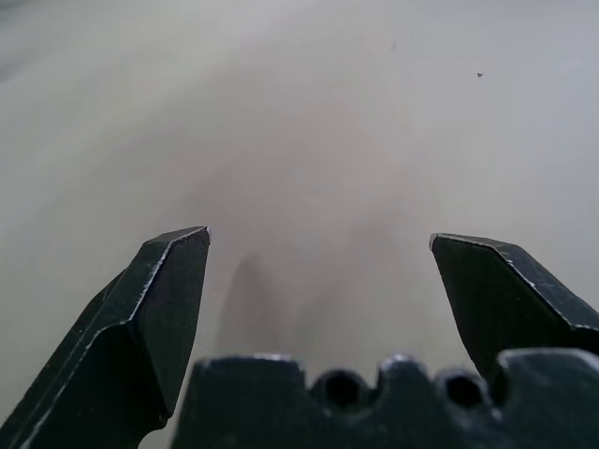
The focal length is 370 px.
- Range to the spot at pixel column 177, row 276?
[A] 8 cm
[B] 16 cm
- [A]
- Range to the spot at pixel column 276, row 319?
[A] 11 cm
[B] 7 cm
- [A]
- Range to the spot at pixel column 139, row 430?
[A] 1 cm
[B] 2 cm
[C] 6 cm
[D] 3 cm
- [C]
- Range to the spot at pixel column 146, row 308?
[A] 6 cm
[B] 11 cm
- [A]
